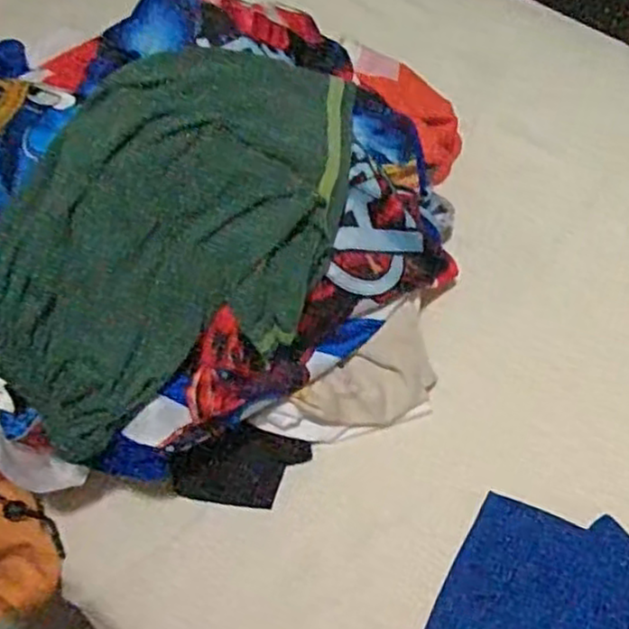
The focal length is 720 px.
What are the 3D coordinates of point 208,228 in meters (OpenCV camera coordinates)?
(-0.078, -0.064, 0.542)

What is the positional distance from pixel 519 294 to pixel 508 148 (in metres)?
0.21

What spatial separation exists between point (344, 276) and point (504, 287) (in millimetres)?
228

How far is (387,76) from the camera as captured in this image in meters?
0.73

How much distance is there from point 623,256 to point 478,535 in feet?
1.21

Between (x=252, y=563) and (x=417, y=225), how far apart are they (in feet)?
1.10

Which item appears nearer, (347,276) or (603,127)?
(347,276)

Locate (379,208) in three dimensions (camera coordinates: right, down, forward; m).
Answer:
(0.058, -0.094, 0.628)

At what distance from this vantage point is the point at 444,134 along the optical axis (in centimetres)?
74.7

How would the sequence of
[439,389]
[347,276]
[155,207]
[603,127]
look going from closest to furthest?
[155,207]
[347,276]
[439,389]
[603,127]

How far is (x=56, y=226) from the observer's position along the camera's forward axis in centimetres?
54.3

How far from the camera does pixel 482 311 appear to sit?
0.72 metres

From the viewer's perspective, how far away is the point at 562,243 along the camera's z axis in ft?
2.52

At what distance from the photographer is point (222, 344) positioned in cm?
55.6

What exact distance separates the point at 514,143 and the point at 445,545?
48.0 centimetres

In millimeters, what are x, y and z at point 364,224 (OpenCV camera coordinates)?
(44, -78, 618)

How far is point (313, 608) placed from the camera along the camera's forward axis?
619 mm

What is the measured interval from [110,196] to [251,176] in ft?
0.34

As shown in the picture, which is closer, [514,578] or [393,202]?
[514,578]

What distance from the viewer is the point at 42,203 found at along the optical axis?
550 mm

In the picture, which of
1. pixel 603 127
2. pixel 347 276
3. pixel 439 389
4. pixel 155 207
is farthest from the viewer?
pixel 603 127

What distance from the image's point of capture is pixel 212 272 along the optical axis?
1.786 feet
